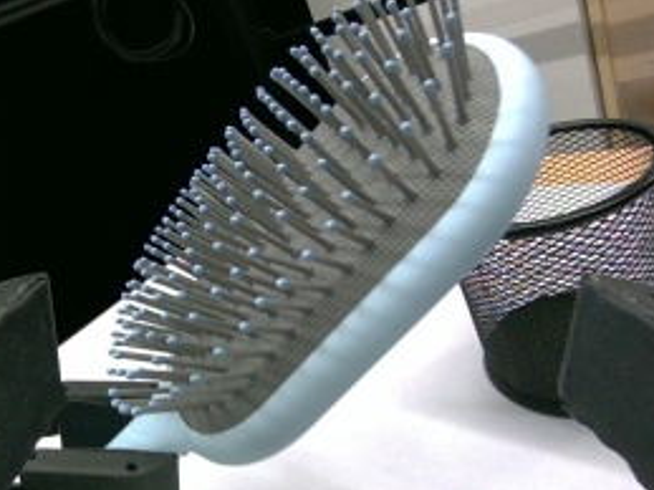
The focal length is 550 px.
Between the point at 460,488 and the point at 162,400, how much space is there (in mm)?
152

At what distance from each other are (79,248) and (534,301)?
4.388 ft

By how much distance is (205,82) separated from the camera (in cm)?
154.1

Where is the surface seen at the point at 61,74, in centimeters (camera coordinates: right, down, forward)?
(-66.2, -42.8, 130.8)

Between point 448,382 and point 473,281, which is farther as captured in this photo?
point 448,382

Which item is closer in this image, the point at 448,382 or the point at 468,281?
the point at 468,281

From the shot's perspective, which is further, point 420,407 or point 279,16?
point 279,16

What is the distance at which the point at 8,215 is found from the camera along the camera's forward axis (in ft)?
4.042

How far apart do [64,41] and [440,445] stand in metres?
1.400

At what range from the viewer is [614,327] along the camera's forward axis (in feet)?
0.295

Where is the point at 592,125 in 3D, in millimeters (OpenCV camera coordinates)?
(112, -51, 250)

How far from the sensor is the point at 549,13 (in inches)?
52.43

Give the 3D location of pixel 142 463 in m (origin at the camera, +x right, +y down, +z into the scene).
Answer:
(-0.048, 0.057, 0.135)

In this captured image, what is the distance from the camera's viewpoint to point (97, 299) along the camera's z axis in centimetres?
137.4

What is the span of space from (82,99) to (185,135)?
11.59 inches

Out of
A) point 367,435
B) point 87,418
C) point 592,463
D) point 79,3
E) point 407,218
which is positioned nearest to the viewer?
point 407,218

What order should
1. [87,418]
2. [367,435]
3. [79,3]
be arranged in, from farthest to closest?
1. [79,3]
2. [367,435]
3. [87,418]

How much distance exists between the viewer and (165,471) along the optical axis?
0.137 metres

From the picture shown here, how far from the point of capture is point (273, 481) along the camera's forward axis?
0.265 m

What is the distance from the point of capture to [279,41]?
146.4 cm

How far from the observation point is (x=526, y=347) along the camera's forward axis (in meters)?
0.234

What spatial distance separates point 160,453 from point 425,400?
169mm
